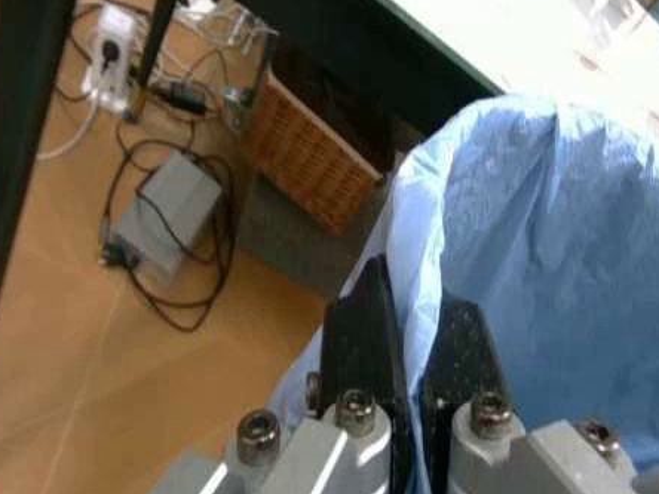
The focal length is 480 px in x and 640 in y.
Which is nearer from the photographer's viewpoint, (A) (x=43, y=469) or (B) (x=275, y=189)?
(A) (x=43, y=469)

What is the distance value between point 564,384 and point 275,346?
87.9cm

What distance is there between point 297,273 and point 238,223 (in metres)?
0.171

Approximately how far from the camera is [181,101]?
1291 mm

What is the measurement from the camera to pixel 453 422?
90mm

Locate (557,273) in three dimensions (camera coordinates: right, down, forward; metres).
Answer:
(0.101, 0.009, 0.205)

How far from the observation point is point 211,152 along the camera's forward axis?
1273 mm

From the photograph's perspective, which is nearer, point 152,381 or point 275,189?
point 152,381

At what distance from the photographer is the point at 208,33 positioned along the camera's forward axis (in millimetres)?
1524

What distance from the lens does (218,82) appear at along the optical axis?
4.636ft

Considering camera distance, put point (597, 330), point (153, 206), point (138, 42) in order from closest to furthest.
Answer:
1. point (597, 330)
2. point (153, 206)
3. point (138, 42)

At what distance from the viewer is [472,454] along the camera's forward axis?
0.278ft

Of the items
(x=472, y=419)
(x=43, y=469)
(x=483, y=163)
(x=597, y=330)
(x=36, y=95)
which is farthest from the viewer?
(x=43, y=469)

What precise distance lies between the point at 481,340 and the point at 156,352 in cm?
90.6

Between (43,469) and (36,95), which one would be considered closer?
(36,95)

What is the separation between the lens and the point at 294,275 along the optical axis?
1.186 metres

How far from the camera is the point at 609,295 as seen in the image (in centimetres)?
20.6

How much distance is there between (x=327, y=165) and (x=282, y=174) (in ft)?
0.353

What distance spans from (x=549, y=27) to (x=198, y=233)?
853 mm

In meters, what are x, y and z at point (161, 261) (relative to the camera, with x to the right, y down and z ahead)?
(-0.335, 0.024, 0.978)

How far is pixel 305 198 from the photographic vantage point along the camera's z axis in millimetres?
1135

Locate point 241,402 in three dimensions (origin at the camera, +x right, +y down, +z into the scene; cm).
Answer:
(-17.4, 23.4, 95.2)

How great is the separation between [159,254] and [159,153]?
27.4cm
